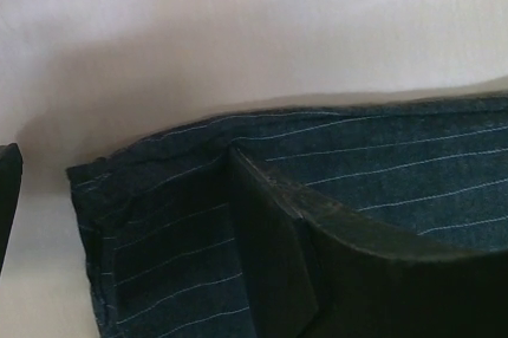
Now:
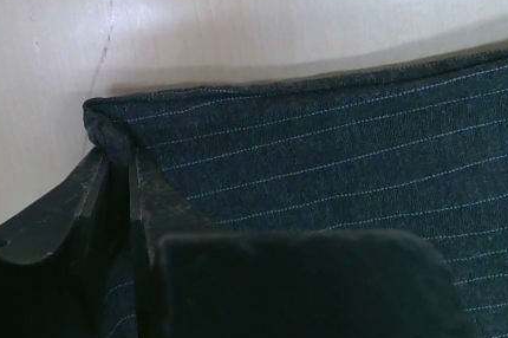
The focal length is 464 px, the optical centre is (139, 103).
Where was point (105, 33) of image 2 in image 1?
out of view
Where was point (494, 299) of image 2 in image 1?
hidden
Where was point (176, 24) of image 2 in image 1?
[62, 65]
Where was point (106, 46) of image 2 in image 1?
out of view
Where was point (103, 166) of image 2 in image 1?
on the gripper
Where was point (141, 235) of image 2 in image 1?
on the gripper
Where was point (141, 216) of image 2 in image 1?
on the gripper
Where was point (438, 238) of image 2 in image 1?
hidden
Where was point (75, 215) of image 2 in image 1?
on the gripper
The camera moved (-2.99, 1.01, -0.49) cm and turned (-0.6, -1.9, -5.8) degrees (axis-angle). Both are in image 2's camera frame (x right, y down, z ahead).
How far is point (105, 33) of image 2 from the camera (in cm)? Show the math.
In image 1: out of view, so can't triangulate
Depth by eye ≈ 15.4 cm
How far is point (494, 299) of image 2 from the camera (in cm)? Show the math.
In image 1: hidden, so can't triangulate
Depth by eye ≈ 14.9 cm
